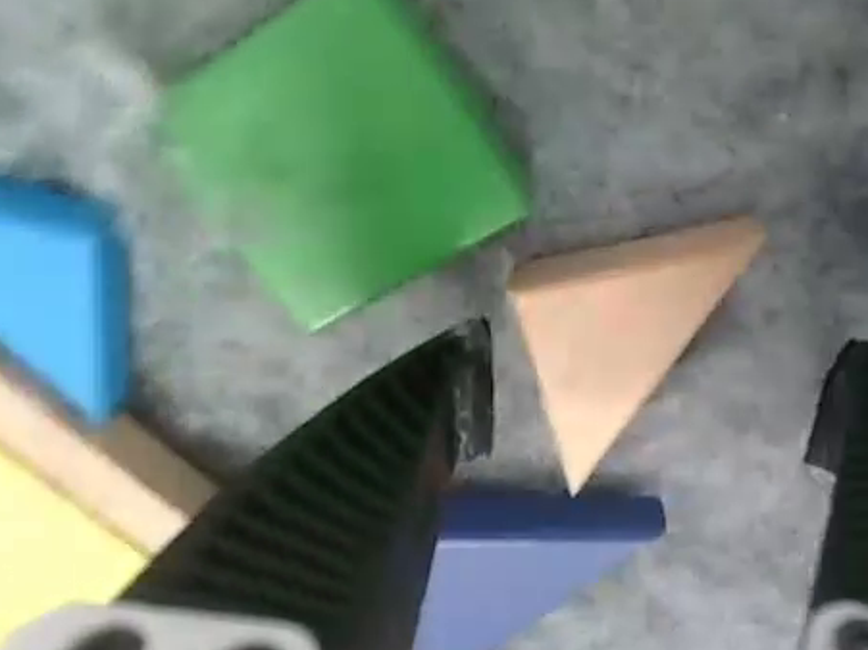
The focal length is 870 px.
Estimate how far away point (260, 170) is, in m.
0.106
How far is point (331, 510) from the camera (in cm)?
9.0
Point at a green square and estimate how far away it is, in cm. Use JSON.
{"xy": [341, 143], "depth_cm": 10.3}
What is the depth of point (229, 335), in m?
0.128
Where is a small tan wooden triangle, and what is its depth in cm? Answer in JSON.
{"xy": [624, 308], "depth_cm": 11.2}
